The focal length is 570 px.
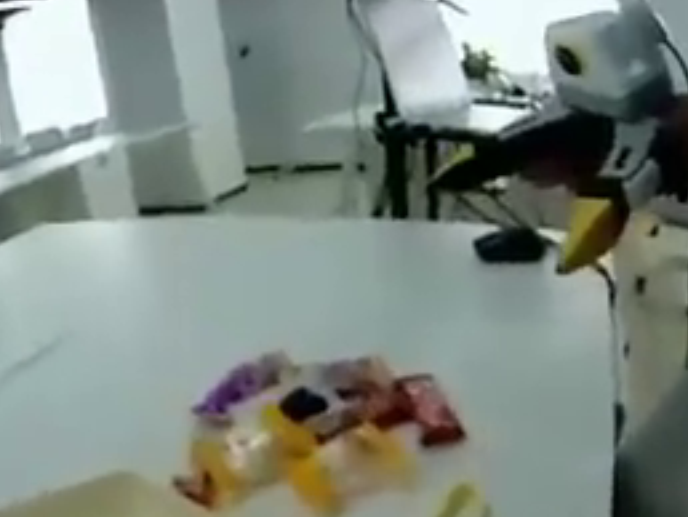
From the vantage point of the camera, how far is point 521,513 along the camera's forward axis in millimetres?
304

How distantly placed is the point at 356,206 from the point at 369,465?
135.60 inches

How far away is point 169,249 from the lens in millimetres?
883

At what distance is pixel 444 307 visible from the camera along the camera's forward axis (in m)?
0.583

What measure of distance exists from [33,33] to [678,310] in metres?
6.086

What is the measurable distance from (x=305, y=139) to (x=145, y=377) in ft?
15.567

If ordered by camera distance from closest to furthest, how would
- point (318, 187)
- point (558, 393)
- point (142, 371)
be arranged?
point (558, 393) → point (142, 371) → point (318, 187)

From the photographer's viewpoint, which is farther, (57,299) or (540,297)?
(57,299)

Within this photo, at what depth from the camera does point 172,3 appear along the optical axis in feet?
13.268

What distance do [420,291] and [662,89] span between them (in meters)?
0.359

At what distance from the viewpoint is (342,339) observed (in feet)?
1.751

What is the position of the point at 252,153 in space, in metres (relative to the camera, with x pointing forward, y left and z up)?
(5.302, 0.848, 1.024)

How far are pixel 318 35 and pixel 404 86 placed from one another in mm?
4145

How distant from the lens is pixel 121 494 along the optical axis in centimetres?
30.4

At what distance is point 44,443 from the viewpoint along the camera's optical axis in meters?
0.401

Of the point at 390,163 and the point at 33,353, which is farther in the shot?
the point at 390,163

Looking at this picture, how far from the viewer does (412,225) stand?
0.874 metres

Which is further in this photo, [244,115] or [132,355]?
[244,115]

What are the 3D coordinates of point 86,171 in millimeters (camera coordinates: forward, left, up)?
(2979, 1438, 550)

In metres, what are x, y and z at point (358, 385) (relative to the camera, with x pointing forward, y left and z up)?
(0.428, -0.012, -0.097)

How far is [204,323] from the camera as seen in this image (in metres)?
0.592

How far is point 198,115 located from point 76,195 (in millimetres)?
1629

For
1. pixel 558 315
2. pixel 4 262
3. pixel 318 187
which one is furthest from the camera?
pixel 318 187
